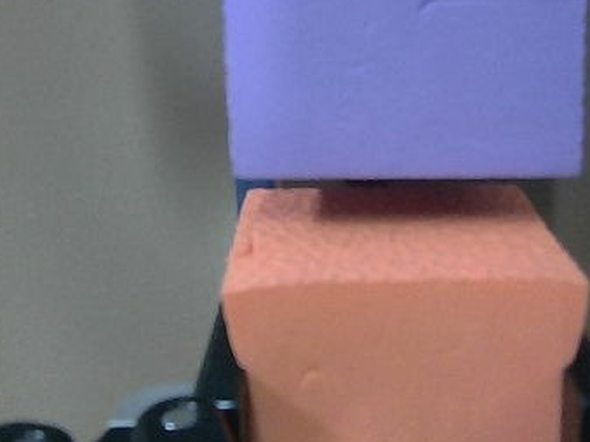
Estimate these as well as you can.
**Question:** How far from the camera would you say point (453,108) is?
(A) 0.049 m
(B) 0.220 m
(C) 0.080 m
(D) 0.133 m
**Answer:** (D)

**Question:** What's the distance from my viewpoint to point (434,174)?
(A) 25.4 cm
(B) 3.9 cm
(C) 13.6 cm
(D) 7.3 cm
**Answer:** (C)

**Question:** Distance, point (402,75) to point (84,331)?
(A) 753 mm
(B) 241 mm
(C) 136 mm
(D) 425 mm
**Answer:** (C)

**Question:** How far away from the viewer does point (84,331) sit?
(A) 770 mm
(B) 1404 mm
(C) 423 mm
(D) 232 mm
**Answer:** (D)

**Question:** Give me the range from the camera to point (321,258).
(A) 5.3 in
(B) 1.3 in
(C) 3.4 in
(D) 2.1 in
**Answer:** (A)

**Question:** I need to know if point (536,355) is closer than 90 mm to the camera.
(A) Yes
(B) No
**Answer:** (B)

